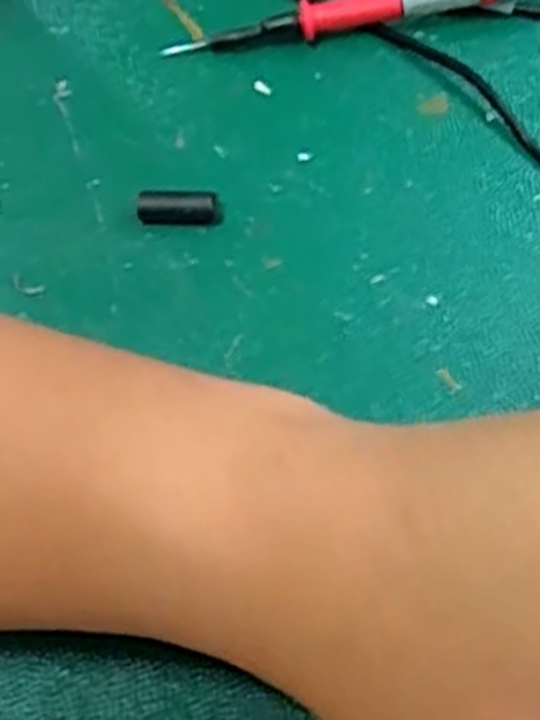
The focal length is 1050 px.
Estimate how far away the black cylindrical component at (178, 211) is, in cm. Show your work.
Edges: (136, 208), (222, 209)
Actual span: about 2.5 cm
Span in pixels = sqrt((222 - 136)^2 + (209 - 208)^2) = 86 px
Distance = focal length * actual span / span in pixels = 1050 * 2.5 / 86 = 30.5 cm
